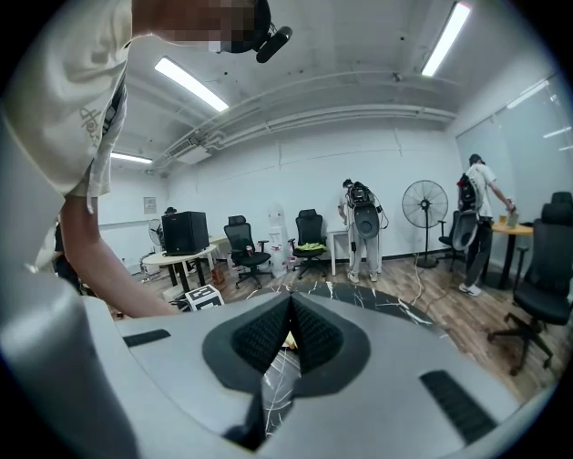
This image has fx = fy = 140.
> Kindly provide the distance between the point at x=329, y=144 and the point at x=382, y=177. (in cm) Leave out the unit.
116.8
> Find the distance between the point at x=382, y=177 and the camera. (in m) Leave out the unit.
2.115
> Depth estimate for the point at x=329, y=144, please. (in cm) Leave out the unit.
233.0
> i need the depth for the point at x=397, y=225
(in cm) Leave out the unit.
212.5
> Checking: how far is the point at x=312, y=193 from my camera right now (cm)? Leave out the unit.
252.7
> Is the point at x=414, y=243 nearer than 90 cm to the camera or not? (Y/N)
N
